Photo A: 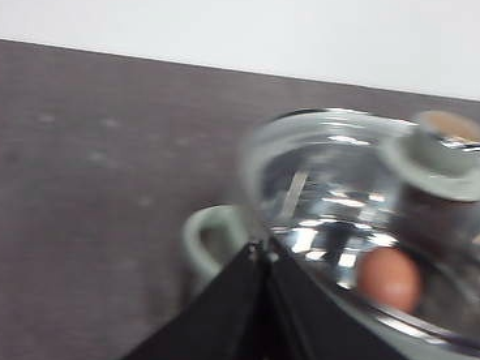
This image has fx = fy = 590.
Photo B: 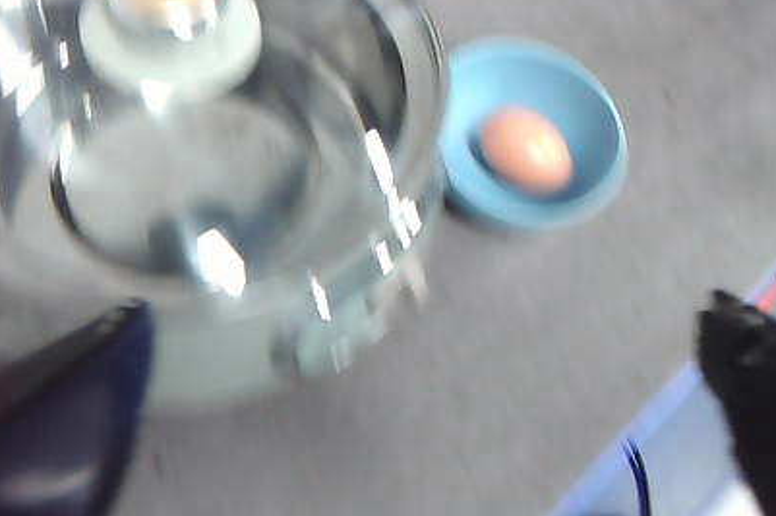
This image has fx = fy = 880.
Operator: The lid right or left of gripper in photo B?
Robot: Left
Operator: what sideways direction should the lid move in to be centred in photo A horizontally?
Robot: Left
